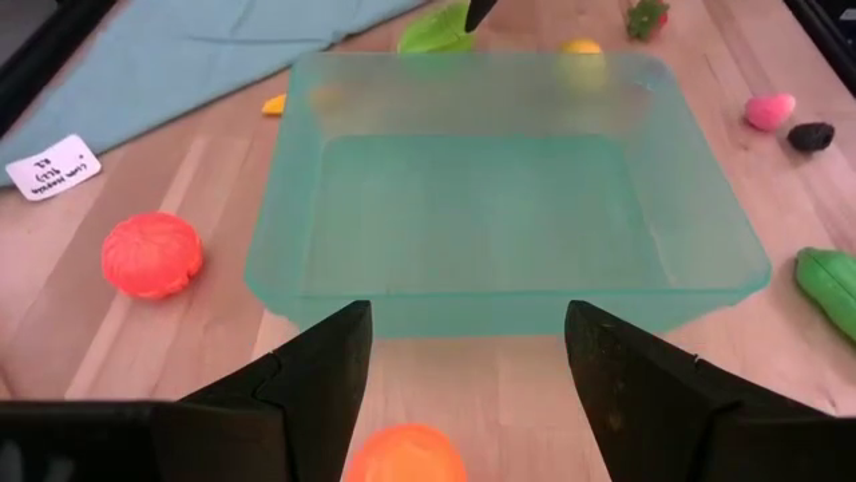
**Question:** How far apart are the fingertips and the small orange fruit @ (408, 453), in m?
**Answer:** 0.103 meters

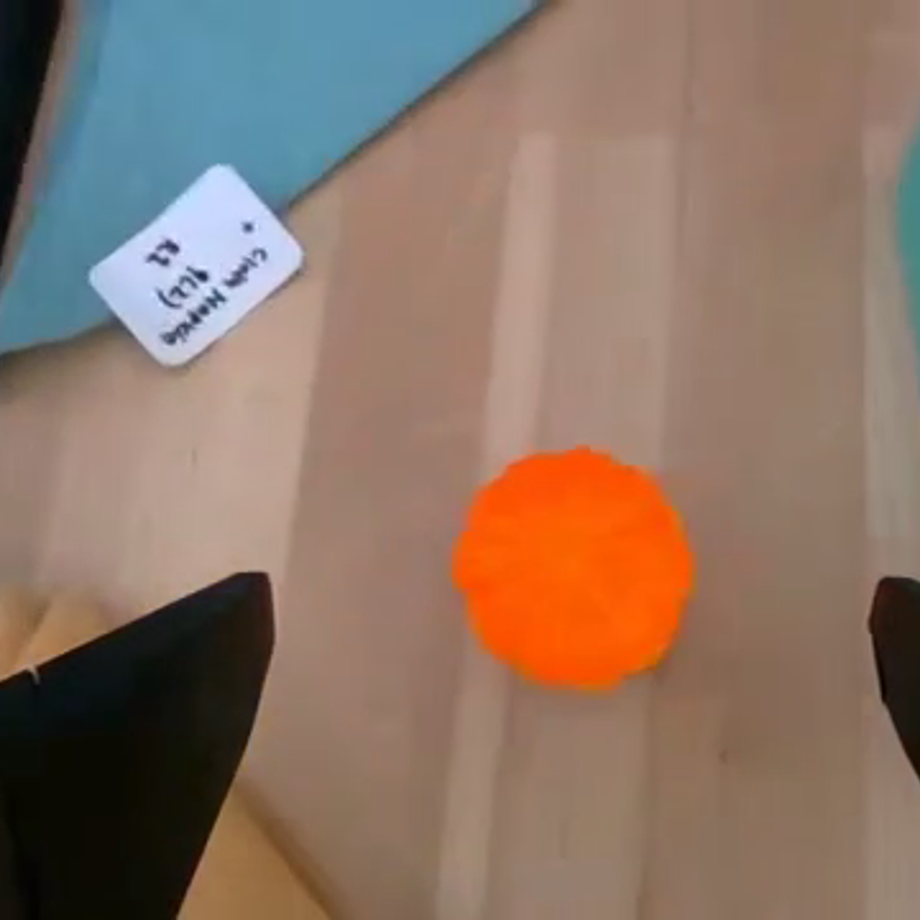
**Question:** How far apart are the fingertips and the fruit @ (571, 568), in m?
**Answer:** 0.054 meters

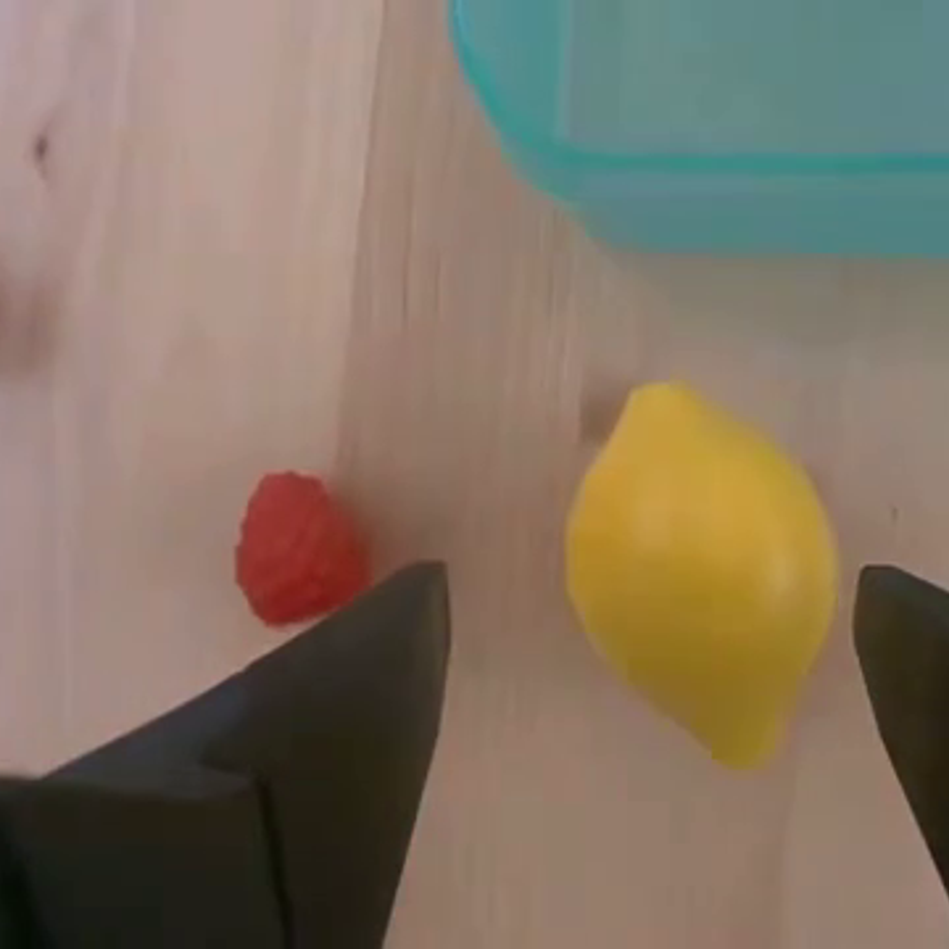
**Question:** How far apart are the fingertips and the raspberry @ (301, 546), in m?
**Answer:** 0.072 meters

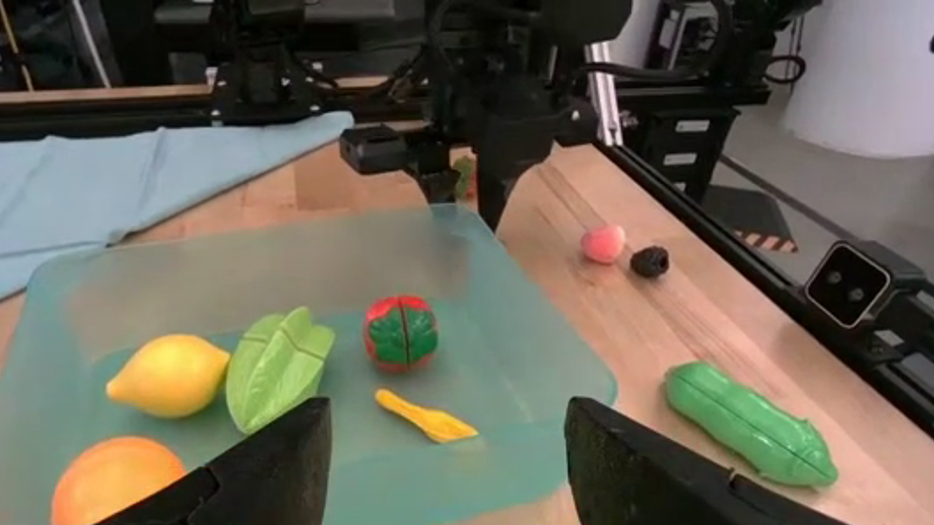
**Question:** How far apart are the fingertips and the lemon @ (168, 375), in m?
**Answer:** 0.219 meters

